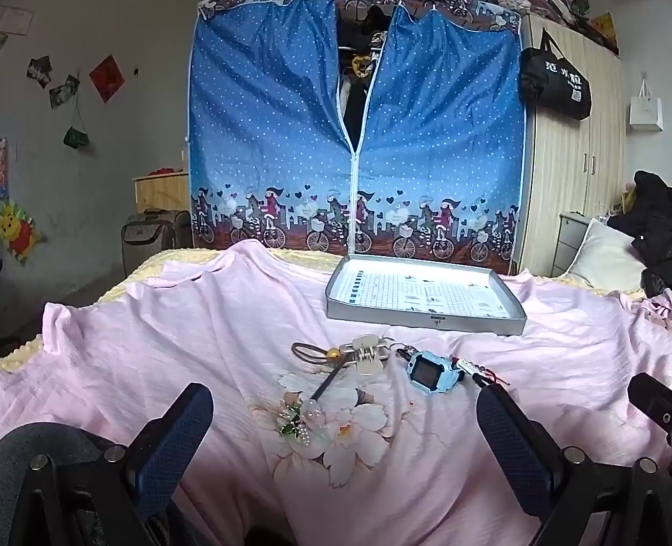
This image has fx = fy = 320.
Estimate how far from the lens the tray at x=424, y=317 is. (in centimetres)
That's 47.3 centimetres.
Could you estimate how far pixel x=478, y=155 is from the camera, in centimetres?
The camera is 114.9 centimetres from pixel x=478, y=155.
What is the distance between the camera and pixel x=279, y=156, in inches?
Depth: 48.2 inches.
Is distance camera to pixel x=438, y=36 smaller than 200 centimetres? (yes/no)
Yes
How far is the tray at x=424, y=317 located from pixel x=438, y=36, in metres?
Roughly 1.249 metres.
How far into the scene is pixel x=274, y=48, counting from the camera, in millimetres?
1069 millimetres or so.
